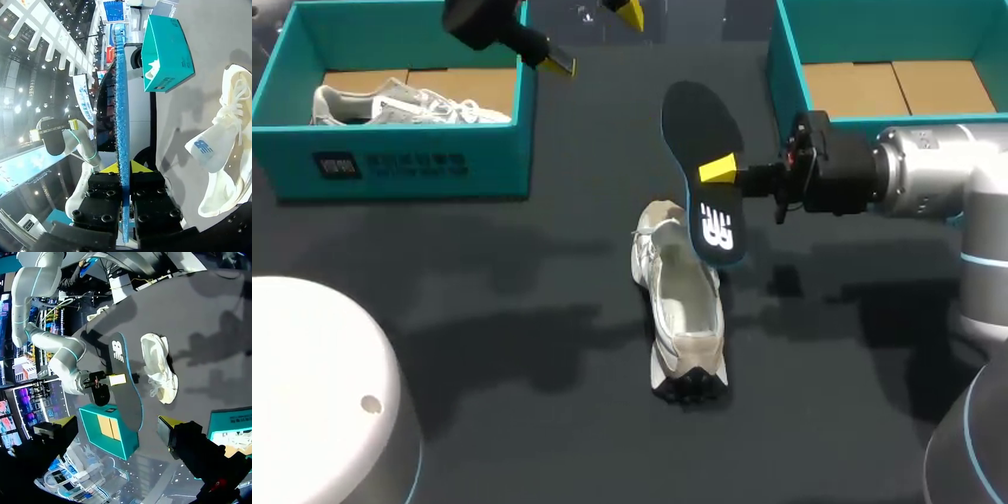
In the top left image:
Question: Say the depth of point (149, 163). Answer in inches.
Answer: About 105.4 inches

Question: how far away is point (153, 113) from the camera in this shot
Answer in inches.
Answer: About 103.6 inches

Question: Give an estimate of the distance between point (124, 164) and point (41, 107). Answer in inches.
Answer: About 246.1 inches

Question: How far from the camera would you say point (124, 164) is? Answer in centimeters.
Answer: About 7.3 centimeters

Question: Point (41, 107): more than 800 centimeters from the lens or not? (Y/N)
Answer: N

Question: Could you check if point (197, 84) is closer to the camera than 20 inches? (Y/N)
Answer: Y

